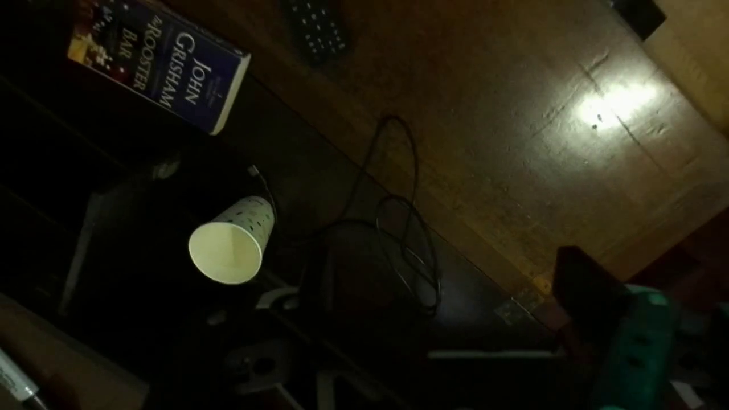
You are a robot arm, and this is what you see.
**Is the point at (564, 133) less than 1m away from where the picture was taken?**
Yep

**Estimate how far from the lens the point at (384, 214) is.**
Approx. 0.590m

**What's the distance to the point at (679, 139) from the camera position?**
Approx. 0.515m

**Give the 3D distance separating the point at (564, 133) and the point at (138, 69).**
Approx. 0.531m

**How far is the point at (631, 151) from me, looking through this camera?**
Approx. 0.526m

